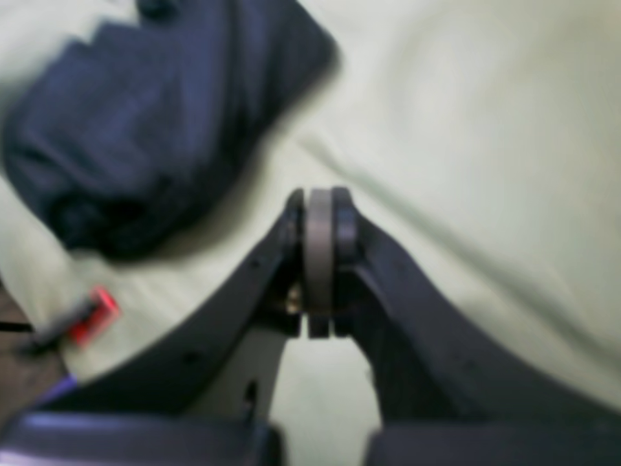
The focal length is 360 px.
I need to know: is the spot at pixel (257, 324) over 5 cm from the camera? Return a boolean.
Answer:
True
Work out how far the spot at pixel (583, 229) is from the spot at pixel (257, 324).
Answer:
19.5 cm
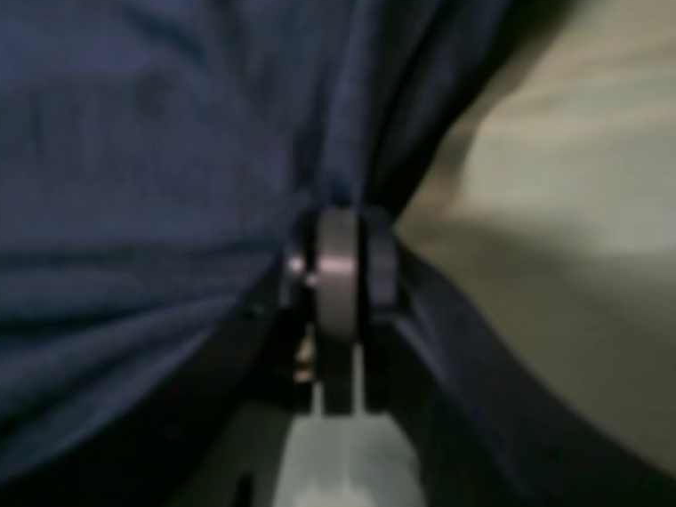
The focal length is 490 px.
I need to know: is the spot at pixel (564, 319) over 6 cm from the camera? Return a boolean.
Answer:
True
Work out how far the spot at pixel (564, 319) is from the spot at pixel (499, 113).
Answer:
5.8 cm
